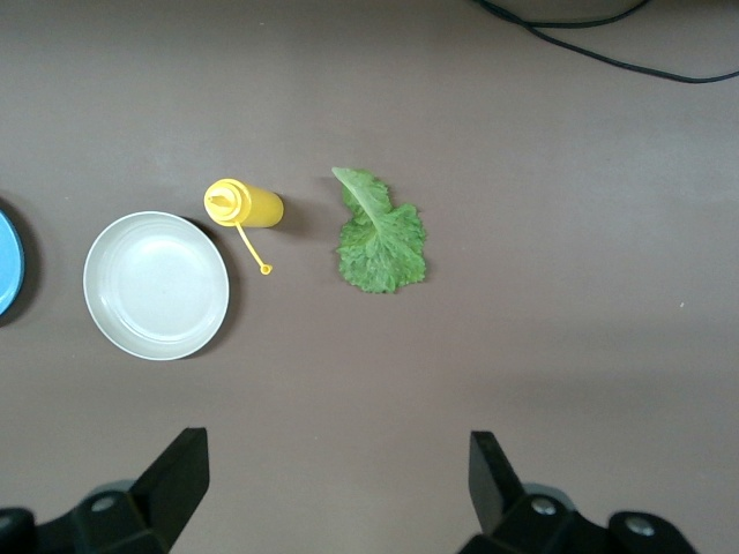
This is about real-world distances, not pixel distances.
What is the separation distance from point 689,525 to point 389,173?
61.4 centimetres

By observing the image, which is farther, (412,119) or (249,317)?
(249,317)

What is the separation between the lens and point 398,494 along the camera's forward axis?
615 millimetres

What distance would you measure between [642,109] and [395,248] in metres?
0.345

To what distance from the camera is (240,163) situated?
580mm

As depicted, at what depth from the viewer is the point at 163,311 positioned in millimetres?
604

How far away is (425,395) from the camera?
1.958ft

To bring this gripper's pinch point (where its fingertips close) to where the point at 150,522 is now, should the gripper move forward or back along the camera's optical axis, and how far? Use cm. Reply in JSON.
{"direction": "back", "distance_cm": 5.2}

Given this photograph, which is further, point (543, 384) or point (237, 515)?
point (237, 515)

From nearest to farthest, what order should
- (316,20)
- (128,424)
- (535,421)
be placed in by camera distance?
1. (316,20)
2. (535,421)
3. (128,424)

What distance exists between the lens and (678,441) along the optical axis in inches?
22.83

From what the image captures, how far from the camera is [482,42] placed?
1.782 ft

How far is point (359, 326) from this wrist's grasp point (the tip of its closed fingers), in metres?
0.429

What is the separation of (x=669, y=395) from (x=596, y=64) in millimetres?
429

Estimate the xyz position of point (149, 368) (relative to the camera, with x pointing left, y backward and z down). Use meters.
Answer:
(0.312, -0.621, 0.126)

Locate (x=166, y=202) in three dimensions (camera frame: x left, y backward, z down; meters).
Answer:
(0.274, -0.593, -0.102)

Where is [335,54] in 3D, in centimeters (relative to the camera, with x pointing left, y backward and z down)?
(4.6, -55.7, -28.1)

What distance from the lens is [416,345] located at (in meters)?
0.590

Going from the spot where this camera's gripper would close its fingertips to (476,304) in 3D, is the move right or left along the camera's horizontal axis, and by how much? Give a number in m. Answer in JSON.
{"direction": "right", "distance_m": 0.145}

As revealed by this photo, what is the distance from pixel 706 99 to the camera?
1.747 ft

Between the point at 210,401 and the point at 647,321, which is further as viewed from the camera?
the point at 210,401

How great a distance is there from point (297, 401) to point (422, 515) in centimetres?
23.6

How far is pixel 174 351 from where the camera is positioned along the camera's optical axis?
1.958ft

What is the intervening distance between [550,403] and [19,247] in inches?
29.08

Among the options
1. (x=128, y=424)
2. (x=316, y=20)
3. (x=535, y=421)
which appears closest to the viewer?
(x=316, y=20)

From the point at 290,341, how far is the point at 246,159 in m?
0.245

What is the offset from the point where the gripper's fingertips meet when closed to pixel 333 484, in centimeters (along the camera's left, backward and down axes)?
(4.4, -45.7, 22.7)
